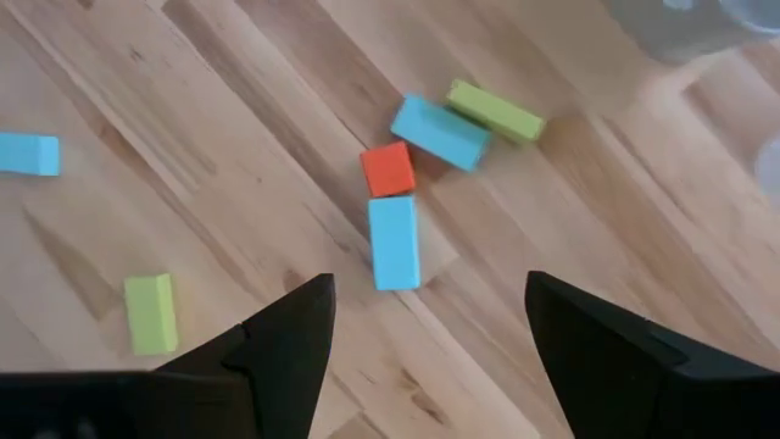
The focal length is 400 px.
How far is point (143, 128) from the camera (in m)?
0.297
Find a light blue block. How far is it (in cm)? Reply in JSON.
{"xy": [432, 127], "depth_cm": 26.2}
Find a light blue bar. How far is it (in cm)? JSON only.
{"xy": [28, 150], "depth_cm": 29.4}
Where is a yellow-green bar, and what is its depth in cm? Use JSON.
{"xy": [510, 121], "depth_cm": 24.4}
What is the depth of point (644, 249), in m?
0.270
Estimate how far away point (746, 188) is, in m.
0.260
